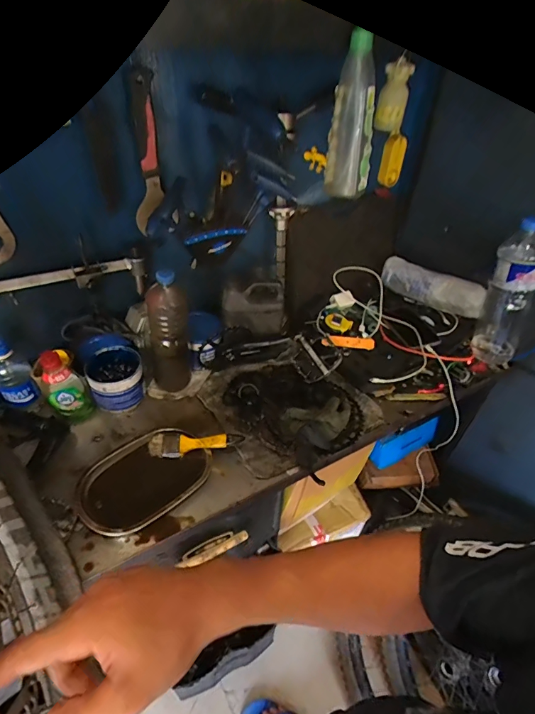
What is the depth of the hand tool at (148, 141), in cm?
65.3
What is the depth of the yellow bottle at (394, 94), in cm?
58.5
